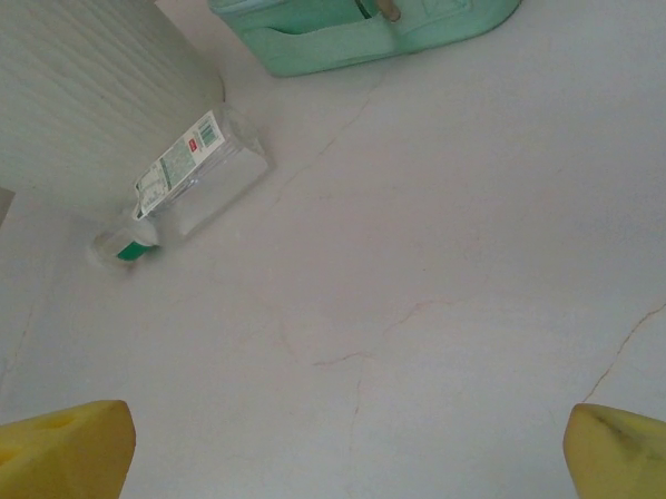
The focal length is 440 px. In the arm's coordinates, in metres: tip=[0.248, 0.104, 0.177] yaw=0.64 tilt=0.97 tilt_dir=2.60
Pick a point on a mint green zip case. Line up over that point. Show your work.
Mint green zip case: pixel (296, 36)
Going straight down, the gripper lands at: (501, 441)
Offset right in the picture ≈ -0.106 m
Offset up in the picture ≈ 0.298 m
Picture right, in the arm's axes = (cos(yaw), sin(yaw)) = (cos(0.64), sin(0.64)) = (0.802, 0.597)
Picture up, in the arm's axes = (-sin(yaw), cos(yaw)) = (-0.597, 0.802)
Move = offset right × picture right + offset up × picture up = -0.106 × (0.802, 0.597) + 0.298 × (-0.597, 0.802) = (-0.263, 0.176) m
Target = tip + move = (0.248, 0.104) + (-0.263, 0.176) = (-0.015, 0.280) m
Distance to move = √((-0.263)² + 0.176²) = 0.316 m
Lined up before moving (within 0.02 m)? 0.316 ≥ 0.02, so no
